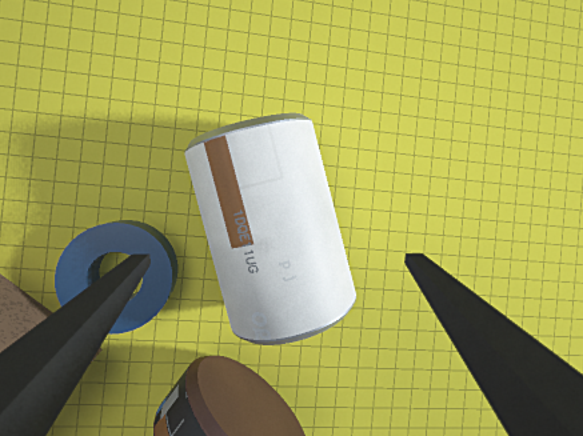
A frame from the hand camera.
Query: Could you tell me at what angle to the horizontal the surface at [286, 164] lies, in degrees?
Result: 19 degrees
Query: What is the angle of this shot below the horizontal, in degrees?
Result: 80 degrees
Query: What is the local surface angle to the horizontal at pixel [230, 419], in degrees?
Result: 90 degrees
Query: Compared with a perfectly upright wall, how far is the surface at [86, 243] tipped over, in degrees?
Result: 90 degrees
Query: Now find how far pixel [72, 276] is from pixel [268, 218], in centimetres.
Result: 13.0 cm
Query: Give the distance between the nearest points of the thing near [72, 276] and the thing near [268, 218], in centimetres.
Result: 3.0 cm
